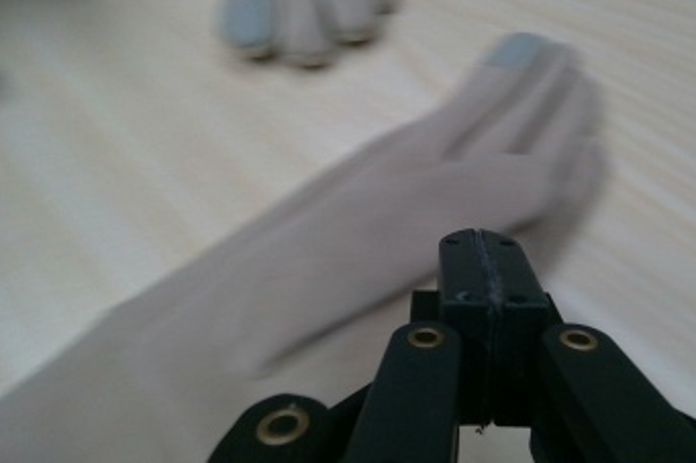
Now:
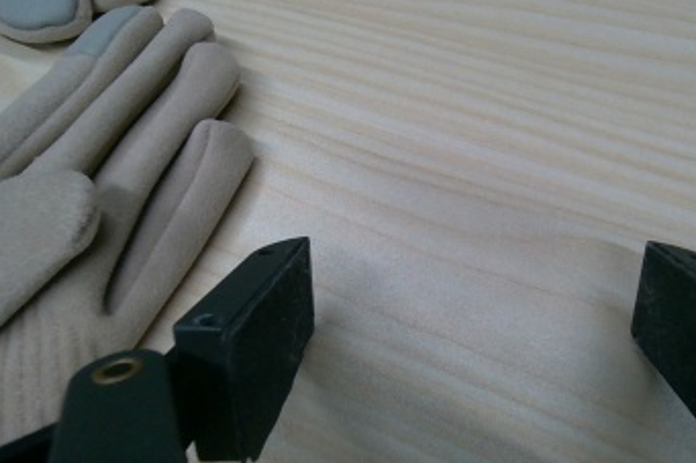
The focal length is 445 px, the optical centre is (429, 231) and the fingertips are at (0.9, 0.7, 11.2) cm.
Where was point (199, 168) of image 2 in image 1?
[583, 173]
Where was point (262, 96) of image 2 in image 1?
[613, 127]
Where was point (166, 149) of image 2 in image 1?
[564, 153]
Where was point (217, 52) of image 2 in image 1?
[586, 87]
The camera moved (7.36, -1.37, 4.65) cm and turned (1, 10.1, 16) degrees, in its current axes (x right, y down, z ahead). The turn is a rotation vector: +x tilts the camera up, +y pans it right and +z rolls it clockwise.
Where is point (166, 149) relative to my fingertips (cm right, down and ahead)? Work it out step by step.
Same point in image 1: (564, 153)
Lens distortion: small
Corrected for the turn = (564, 153) rotated by (-1, -10.1, -16) degrees = (458, 141)
Shift in x = 458 - 166 = 292 px
Pixels from centre = 458 - 429 = 29 px
Depth = (focal length * move right - pixels from centre * move ahead) / shift = (445 * 7.36 - 29 * 4.65) / 292 = (3275.2 - 134.85) / 292 = 3140.35 / 292 = 10.8 cm
Right of the camera = (x - centre x) * depth / focal length = (166 - 429) * 10.8 / 445 = -6.4 cm
Down from the camera = (y - centre y) * depth / focal length = (149 - 231) * 10.8 / 445 = -2.0 cm
From the fingertips = (right, down, depth) - fingertips = (-6.4, -2.0, 10.8) - (0.9, 0.7, 11.2) = (-7.3, -2.7, -0.4) cm
If I closed now, would that point be between the fingertips? no
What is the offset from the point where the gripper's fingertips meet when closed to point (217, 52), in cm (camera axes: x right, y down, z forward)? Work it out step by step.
Same point in image 1: (586, 87)
Lens distortion: small
Corrected for the turn = (586, 87) rotated by (-1, -10.1, -16) degrees = (460, 75)
Shift in x = 460 - 217 = 243 px
Pixels from centre = 460 - 429 = 31 px
Depth = (focal length * move right - pixels from centre * move ahead) / shift = (445 * 7.36 - 31 * 4.65) / 243 = (3275.2 - 144.15) / 243 = 3131.05 / 243 = 12.9 cm
Right of the camera = (x - centre x) * depth / focal length = (217 - 429) * 12.9 / 445 = -6.1 cm
Down from the camera = (y - centre y) * depth / focal length = (52 - 231) * 12.9 / 445 = -5.2 cm
From the fingertips = (right, down, depth) - fingertips = (-6.1, -5.2, 12.9) - (0.9, 0.7, 11.2) = (-7.0, -5.9, 1.7) cm
If I closed now, would that point be between the fingertips? no
